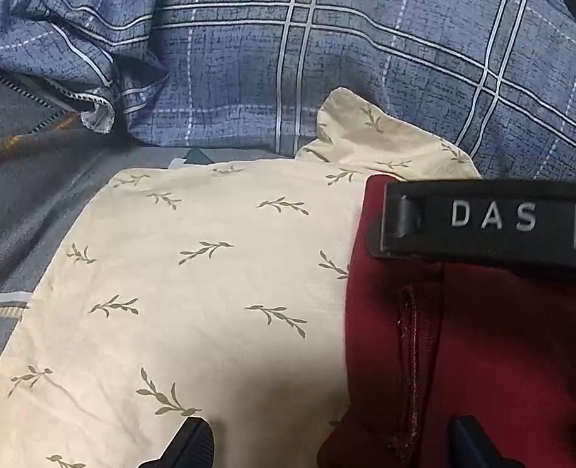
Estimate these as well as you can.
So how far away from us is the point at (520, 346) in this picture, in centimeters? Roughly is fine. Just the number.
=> 13
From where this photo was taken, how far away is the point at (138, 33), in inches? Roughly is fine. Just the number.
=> 10
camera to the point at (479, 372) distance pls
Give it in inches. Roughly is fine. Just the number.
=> 5
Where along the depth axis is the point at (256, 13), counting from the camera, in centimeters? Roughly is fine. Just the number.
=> 25
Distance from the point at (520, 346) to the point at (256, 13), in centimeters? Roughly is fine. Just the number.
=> 27
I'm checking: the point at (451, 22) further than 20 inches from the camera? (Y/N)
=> N
